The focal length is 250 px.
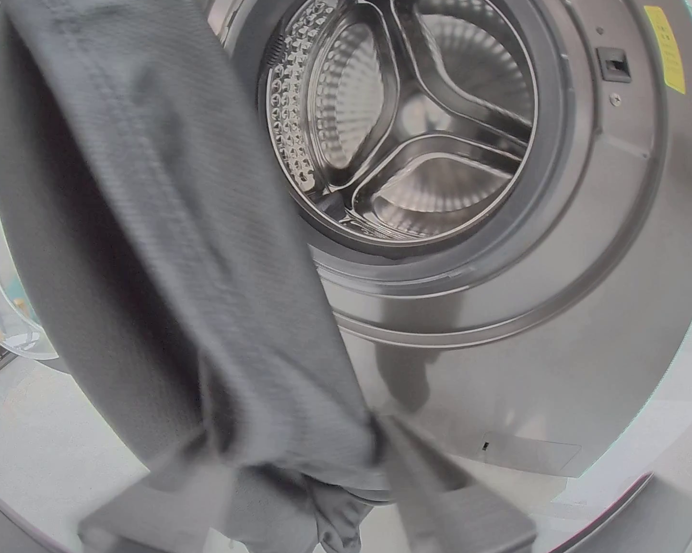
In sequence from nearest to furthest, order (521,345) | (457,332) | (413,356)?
1. (521,345)
2. (457,332)
3. (413,356)

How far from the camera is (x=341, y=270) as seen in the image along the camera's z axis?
0.266 m

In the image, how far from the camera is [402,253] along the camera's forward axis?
28.4cm

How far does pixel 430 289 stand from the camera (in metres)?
0.226

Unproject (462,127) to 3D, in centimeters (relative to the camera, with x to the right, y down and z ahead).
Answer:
(20.0, -24.4, 36.7)

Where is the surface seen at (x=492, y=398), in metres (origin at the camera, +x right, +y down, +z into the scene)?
(0.162, 0.129, 0.239)

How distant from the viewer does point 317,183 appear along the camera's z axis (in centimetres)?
54.4

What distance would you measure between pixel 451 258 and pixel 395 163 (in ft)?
1.068

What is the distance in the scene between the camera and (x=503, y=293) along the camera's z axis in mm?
194

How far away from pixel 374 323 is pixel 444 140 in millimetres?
335

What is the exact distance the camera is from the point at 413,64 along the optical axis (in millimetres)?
340

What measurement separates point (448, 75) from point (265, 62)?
11.46 inches

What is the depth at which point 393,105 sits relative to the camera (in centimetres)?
39.1

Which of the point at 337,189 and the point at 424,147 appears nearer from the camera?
the point at 424,147

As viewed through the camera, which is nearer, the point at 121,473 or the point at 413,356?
the point at 413,356

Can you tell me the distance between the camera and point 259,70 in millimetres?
231

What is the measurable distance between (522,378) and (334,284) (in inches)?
8.68

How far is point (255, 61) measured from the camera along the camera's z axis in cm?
21.4

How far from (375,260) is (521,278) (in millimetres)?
141

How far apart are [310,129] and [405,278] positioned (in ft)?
1.363

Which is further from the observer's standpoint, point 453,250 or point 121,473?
point 121,473

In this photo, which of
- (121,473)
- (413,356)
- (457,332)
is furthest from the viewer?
(121,473)

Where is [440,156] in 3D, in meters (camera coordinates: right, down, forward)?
(0.172, -0.209, 0.413)
